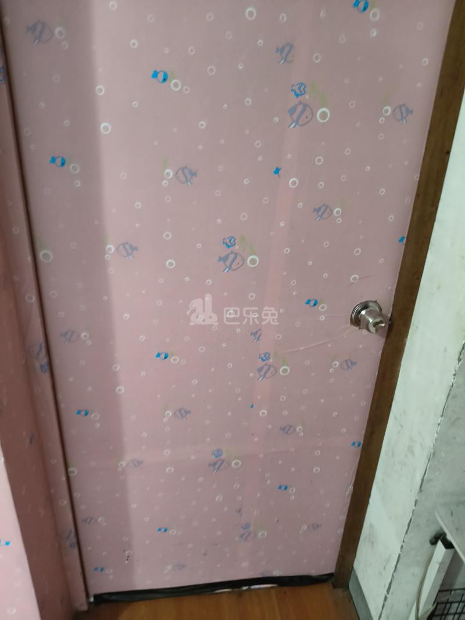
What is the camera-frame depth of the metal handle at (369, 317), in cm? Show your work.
Edges: (350, 317), (387, 318)
Real size across the line of sight ~ 8.2 cm
Size in pixels = sqrt((387 - 350)**2 + (318 - 317)**2) = 37 px
Focal length ~ 470 px
Depth = focal length * real size / size in pixels = 470 * 8.2 / 37 = 104.2 cm
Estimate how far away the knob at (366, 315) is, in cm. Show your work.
Edges: (349, 318), (388, 318)
Real size across the line of sight ~ 8.3 cm
Size in pixels = 388 - 349 = 39 px
Depth = focal length * real size / size in pixels = 470 * 8.3 / 39 = 100.0 cm
